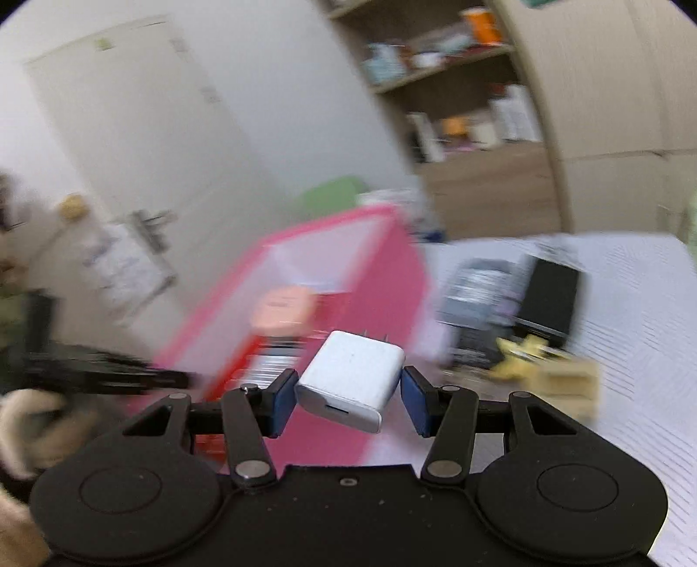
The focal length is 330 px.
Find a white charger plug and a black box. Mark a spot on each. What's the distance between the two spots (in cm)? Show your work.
White charger plug: at (351, 380), depth ≈ 12.3 cm
Black box: at (551, 292), depth ≈ 23.2 cm
Difference in the image plane ≈ 17.2 cm
Depth difference = 23.2 − 12.3 = 10.9 cm
Total distance = √(difference in the image plane² + depth difference²) = √(17.2² + 10.9²) = 20.4 cm
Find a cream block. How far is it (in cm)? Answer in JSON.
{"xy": [566, 384], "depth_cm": 17.7}
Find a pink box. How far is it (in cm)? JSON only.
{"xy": [384, 283], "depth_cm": 27.5}
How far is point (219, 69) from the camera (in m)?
1.223
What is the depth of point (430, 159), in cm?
99.7
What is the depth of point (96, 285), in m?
0.931
